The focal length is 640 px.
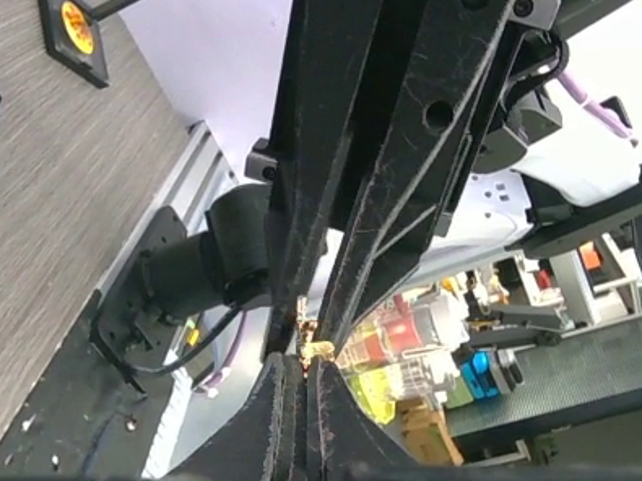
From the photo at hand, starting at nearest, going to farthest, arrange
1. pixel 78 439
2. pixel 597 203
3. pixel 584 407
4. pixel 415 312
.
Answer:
pixel 78 439
pixel 597 203
pixel 415 312
pixel 584 407

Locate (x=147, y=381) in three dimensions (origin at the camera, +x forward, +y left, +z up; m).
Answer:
(0.480, 0.133, -0.108)

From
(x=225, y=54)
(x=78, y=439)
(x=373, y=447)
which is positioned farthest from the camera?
(x=225, y=54)

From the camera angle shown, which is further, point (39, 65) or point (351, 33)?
point (39, 65)

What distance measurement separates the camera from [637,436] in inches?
186.29

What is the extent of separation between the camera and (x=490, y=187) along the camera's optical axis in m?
0.530

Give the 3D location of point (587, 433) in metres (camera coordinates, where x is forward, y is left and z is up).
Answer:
(4.813, -2.056, -1.486)

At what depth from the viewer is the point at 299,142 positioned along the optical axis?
185 millimetres

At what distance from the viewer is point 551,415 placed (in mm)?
4753

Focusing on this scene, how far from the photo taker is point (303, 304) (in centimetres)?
17.5

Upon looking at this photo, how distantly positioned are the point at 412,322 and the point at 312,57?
2.475 feet

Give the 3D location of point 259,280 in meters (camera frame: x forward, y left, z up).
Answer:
(0.470, 0.046, -0.030)

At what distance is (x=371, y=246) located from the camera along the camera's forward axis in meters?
0.173

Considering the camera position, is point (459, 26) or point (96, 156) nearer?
point (459, 26)

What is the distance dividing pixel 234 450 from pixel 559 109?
355 millimetres

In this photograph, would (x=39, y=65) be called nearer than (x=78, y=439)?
No

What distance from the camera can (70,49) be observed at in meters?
0.540

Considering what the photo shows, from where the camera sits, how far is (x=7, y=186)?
420 mm

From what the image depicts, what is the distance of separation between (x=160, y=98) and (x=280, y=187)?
553 millimetres

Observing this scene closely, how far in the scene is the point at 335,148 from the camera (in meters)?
0.183

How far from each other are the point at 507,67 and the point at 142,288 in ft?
1.239

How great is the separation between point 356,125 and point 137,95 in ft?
1.676

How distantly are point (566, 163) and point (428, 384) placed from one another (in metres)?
0.644
